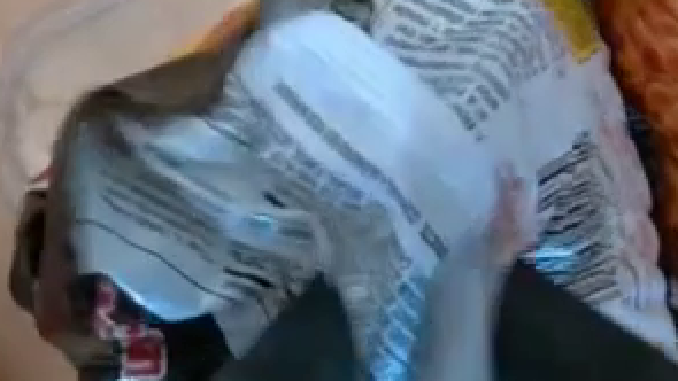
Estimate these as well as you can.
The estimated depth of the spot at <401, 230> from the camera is 93 millimeters.
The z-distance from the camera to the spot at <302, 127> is 92 millimeters.
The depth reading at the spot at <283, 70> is 92 millimeters.
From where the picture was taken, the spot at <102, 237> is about 99 millimeters away.
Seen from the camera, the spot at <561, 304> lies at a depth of 91 millimeters.
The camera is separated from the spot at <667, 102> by 116 millimeters.
